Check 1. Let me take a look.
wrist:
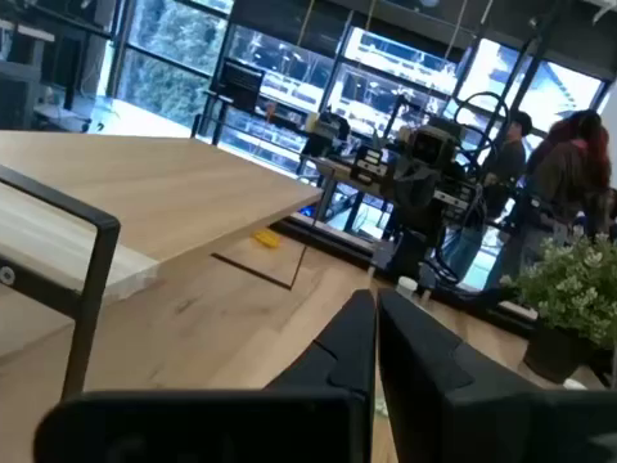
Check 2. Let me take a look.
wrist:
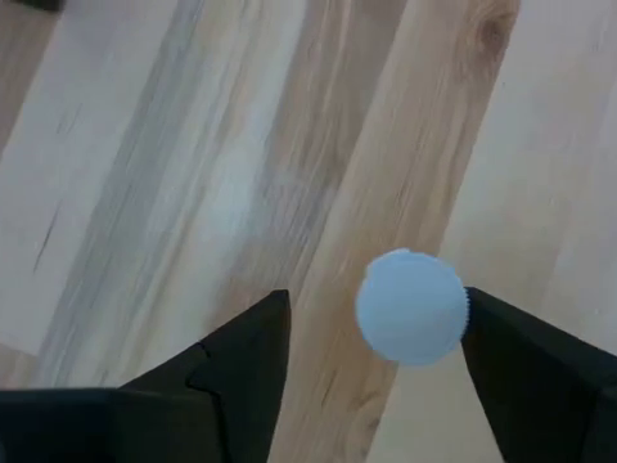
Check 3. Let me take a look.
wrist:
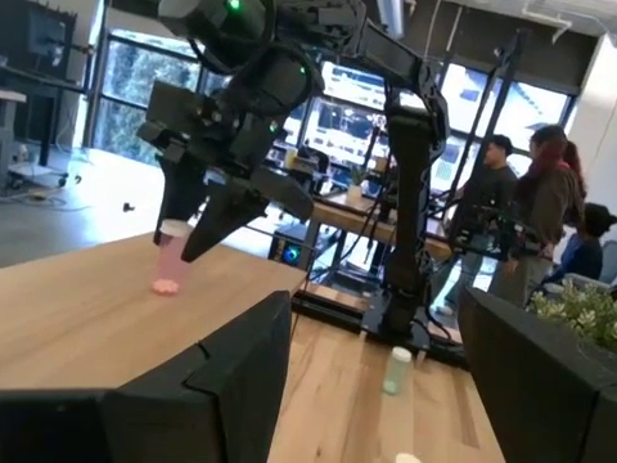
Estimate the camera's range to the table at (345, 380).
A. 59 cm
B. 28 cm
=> A
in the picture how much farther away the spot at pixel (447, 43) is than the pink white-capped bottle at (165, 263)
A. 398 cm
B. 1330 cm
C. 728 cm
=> A
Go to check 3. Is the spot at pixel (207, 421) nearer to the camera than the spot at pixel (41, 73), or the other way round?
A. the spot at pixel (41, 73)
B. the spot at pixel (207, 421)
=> B
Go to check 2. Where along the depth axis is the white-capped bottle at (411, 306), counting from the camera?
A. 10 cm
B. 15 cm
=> A
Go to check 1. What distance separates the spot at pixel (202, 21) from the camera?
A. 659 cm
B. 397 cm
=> B
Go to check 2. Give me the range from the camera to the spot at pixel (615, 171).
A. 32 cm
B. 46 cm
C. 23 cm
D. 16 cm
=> D
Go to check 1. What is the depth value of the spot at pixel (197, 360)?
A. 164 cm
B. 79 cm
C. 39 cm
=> C
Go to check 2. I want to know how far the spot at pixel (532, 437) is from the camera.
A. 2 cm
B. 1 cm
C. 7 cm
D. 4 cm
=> C
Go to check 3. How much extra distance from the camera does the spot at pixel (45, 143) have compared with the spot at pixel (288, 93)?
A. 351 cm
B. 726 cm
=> A
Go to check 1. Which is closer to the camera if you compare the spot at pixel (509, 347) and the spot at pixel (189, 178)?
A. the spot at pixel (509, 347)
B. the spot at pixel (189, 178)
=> B
